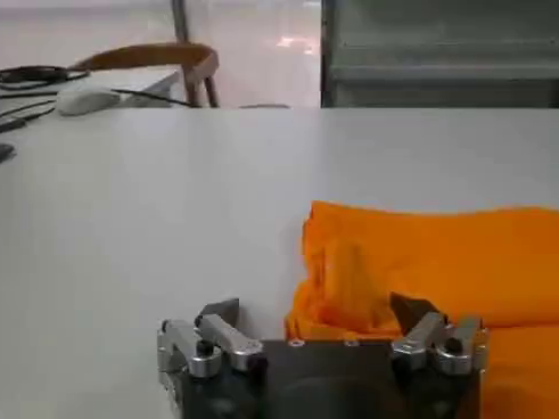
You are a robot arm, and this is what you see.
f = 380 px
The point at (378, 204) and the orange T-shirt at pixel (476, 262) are 0.102 m apart.
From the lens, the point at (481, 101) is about 1.501 m away.
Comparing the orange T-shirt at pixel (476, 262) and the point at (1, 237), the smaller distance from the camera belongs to the orange T-shirt at pixel (476, 262).
